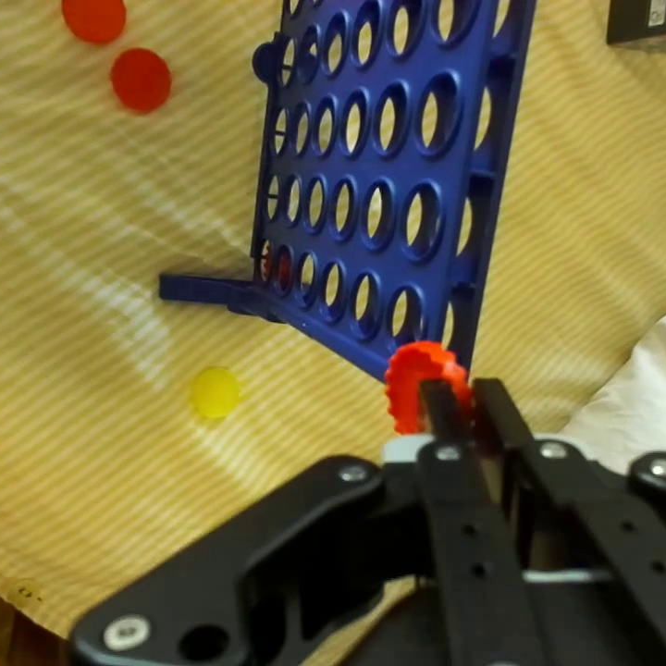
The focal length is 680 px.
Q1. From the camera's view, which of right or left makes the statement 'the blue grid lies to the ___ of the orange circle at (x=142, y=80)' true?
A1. right

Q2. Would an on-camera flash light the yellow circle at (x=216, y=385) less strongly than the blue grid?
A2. yes

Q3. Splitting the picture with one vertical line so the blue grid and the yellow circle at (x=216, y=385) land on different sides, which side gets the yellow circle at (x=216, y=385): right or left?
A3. left

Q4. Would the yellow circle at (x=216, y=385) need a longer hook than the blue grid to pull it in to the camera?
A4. yes

